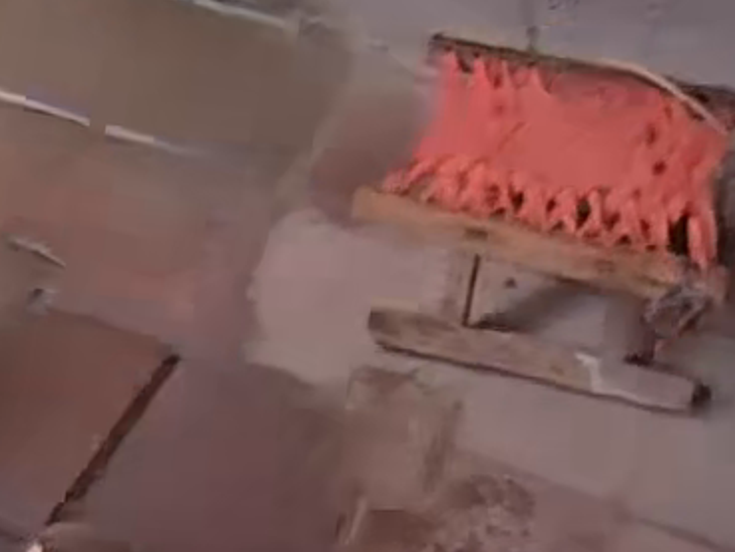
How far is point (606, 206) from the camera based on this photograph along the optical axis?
96.5 centimetres

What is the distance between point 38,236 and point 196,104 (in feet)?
0.839

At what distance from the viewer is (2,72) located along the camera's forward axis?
1439mm

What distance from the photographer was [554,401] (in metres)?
1.063

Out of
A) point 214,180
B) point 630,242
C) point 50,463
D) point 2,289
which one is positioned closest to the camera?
point 630,242

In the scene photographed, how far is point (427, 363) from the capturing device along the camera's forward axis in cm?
107.9

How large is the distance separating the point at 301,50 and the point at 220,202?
206 mm

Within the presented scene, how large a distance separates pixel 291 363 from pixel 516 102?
0.296 meters

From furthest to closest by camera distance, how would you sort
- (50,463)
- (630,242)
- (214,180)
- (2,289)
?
(214,180)
(2,289)
(50,463)
(630,242)

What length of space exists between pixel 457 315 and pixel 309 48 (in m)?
0.410

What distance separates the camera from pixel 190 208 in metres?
1.255

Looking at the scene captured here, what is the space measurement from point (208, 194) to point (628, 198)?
0.484 meters

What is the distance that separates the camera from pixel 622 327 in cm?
105.0

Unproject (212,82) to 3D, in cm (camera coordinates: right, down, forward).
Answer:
(-17.4, -21.7, 139.5)

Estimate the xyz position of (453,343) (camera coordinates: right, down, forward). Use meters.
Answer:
(0.075, 0.059, 1.080)

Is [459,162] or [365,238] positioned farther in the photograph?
[365,238]

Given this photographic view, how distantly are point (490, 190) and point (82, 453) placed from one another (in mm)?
402

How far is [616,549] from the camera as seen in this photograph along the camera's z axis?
981 millimetres

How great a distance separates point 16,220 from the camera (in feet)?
4.083

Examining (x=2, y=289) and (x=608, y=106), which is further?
(x=2, y=289)

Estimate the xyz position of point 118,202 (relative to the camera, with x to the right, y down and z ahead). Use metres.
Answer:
(-0.249, -0.075, 1.267)

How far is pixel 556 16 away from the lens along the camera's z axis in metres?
1.207
